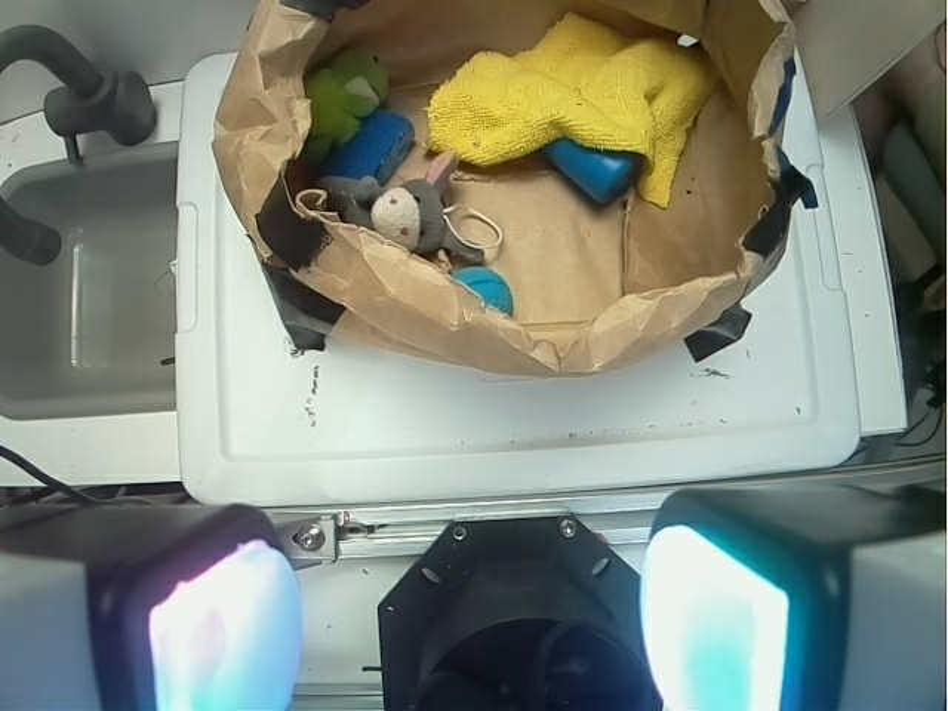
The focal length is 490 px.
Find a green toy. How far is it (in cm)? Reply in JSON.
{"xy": [342, 89], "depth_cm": 26.6}
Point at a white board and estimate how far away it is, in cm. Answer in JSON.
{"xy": [519, 430], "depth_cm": 28.5}
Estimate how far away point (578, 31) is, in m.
0.28
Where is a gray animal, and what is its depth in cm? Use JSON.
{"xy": [396, 212], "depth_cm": 24.3}
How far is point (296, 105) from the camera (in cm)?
20.4
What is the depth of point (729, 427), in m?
0.28
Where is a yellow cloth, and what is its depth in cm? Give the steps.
Location: (571, 89)
Edges: (455, 72), (690, 131)
Size in pixels = √((690 − 455)² + (131 − 72)²) = 242 px
True size ≈ 14.0 cm
Distance = focal length × true size / size in pixels = 490 × 14.0 / 242 = 28.3 cm
